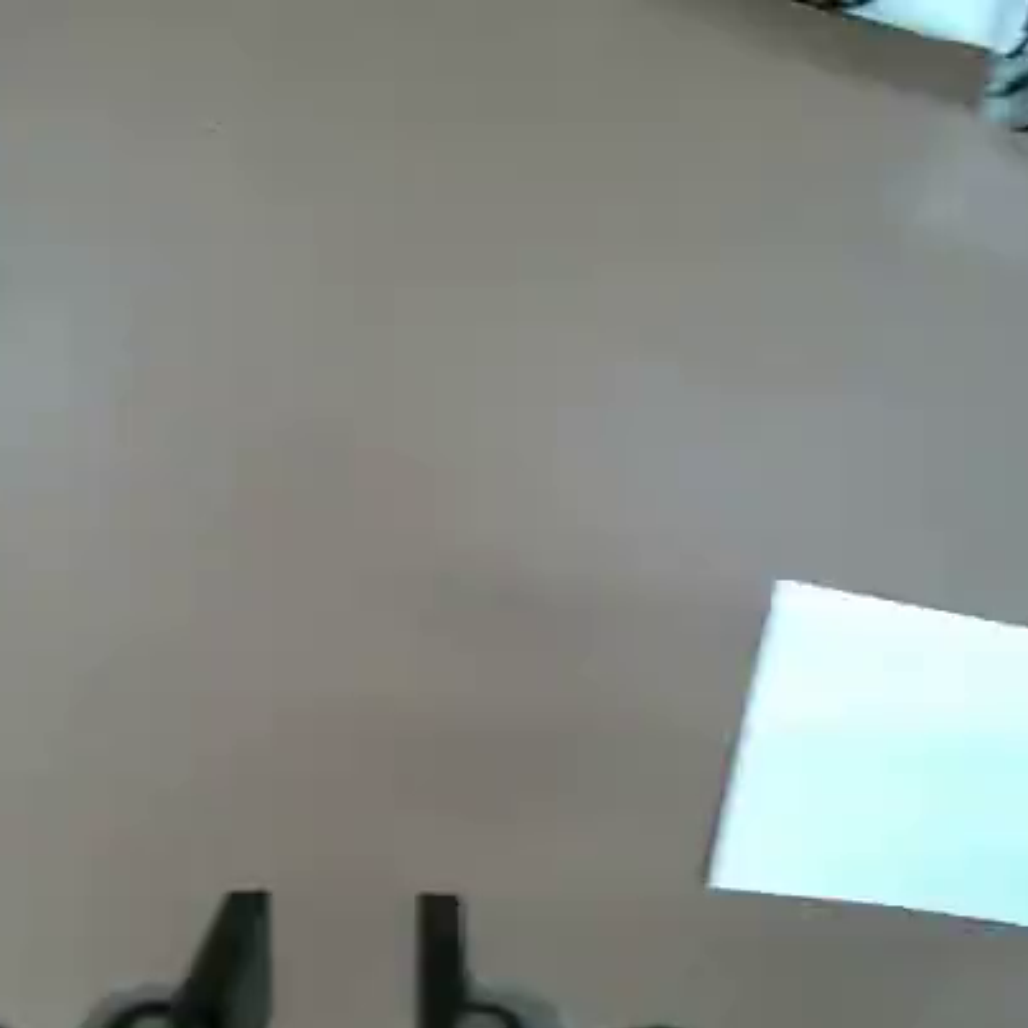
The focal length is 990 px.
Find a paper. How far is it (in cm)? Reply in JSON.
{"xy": [935, 762], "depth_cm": 68.0}
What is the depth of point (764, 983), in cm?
68.5
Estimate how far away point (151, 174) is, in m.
0.533
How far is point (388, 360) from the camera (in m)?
0.572
